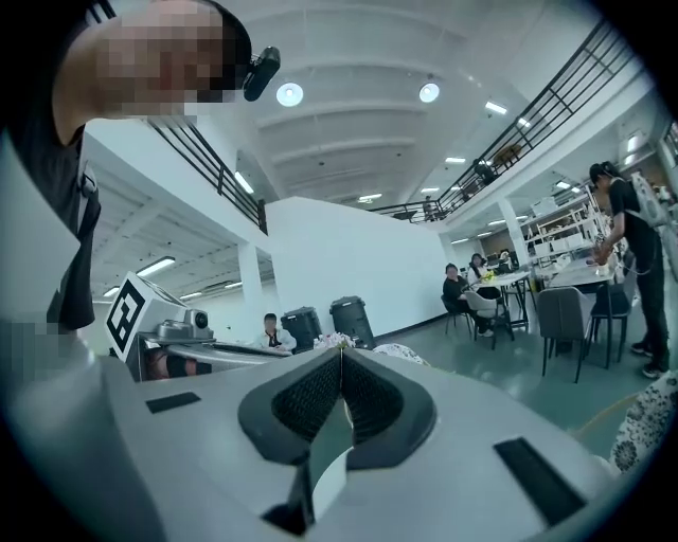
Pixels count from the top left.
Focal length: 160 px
How far back from the spot at pixel 285,266 is the spot at pixel 417,219 along the optical axis?
Answer:
Approx. 6.2 ft.
Which one is less deep in the scene, the spot at pixel 366,266 or the spot at pixel 398,191?
Answer:
The spot at pixel 366,266.
The spot at pixel 340,233 — depth?
Answer:
Approx. 10.5 ft.
please estimate depth for the spot at pixel 384,312
Answer:
Approx. 9.8 ft.
From the camera, how far is the spot at pixel 392,255?
Answer:
Approx. 10.4 ft.
